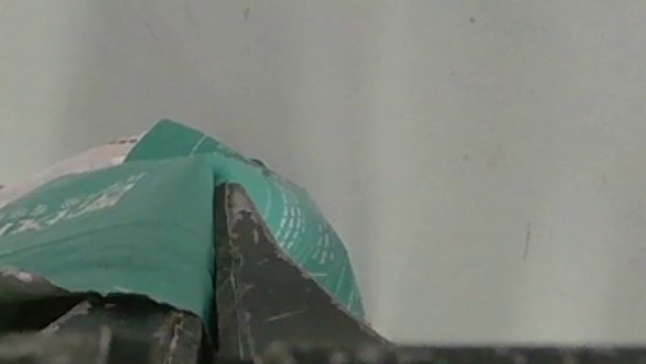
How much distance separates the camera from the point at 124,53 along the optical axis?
50.0 centimetres

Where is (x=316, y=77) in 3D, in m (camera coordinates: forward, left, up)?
(0.544, 0.006, 0.070)

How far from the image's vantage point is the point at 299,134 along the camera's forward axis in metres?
0.529

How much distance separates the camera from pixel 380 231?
20.89 inches

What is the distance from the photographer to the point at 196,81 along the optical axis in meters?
0.512

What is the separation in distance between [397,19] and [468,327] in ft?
0.705

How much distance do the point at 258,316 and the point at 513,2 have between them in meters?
0.574

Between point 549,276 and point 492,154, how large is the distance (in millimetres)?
88

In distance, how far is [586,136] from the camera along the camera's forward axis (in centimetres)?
61.1

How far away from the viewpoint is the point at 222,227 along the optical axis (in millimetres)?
118

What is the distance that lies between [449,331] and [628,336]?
0.131 meters

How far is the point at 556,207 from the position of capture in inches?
22.98

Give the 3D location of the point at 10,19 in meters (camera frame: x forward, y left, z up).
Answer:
(0.477, 0.195, 0.101)

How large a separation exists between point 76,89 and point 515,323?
1.040 feet

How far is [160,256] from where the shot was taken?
105 mm

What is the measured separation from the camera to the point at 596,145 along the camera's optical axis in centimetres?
61.1

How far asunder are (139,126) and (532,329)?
11.16 inches

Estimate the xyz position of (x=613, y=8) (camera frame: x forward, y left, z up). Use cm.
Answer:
(65.4, -22.4, 13.7)
